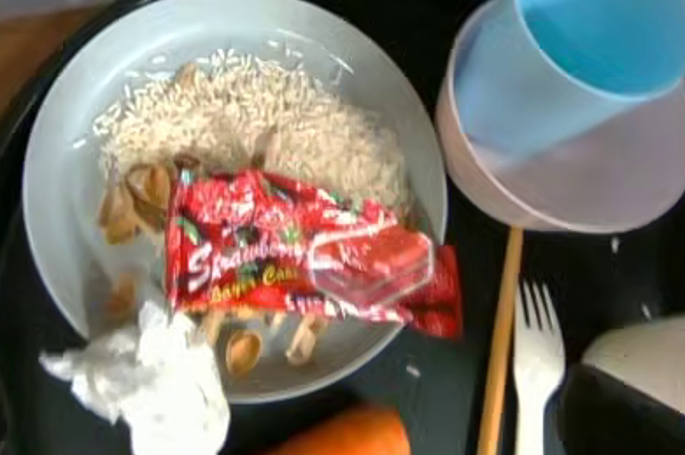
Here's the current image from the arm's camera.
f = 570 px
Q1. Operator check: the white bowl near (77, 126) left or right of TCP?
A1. Left

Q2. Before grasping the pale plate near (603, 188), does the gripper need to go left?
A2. No

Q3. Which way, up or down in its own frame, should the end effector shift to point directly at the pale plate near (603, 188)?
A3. Down

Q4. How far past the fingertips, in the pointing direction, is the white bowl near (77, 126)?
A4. 17.4 cm

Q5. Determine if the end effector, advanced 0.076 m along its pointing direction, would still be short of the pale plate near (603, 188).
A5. Yes

